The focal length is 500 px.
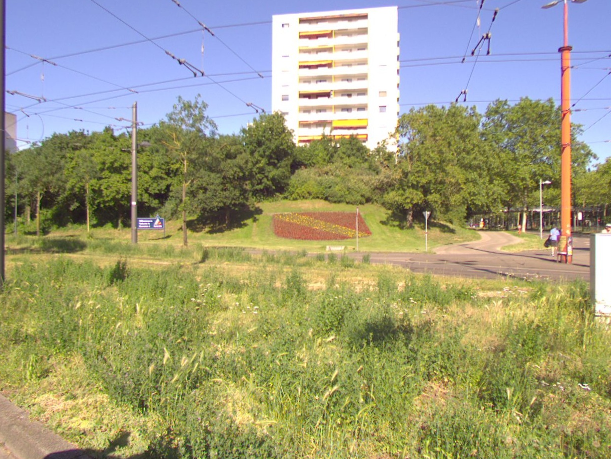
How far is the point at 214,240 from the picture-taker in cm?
4528

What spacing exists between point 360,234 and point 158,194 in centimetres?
2374

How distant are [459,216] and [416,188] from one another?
1967 cm

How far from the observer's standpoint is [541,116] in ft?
230

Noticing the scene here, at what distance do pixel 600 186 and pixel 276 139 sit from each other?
5347cm

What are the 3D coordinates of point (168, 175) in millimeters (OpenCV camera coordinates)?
(-15808, -6017, 56931)

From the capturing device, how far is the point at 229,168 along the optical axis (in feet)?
142

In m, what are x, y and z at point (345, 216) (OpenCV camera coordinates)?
(4.10, -1.31, 50.36)

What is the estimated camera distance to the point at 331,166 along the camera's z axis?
60402 millimetres

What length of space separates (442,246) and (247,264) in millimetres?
27780

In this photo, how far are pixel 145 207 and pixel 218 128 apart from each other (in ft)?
117

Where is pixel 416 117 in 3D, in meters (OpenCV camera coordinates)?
(10.42, -10.20, 46.29)

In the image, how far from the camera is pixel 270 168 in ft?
172

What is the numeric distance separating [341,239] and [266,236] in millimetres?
7022

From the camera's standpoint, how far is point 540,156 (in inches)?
2679

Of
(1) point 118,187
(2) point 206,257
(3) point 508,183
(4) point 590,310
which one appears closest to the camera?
(4) point 590,310

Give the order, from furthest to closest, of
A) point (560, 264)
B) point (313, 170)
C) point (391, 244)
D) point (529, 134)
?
point (529, 134) > point (313, 170) > point (391, 244) > point (560, 264)

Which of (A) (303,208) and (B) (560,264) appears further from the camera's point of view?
(A) (303,208)

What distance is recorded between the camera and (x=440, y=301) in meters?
8.65

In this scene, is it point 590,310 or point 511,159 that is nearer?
point 590,310

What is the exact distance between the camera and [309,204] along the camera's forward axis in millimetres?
53538

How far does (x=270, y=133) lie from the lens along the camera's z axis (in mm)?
52224

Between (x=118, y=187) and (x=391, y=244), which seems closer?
(x=391, y=244)
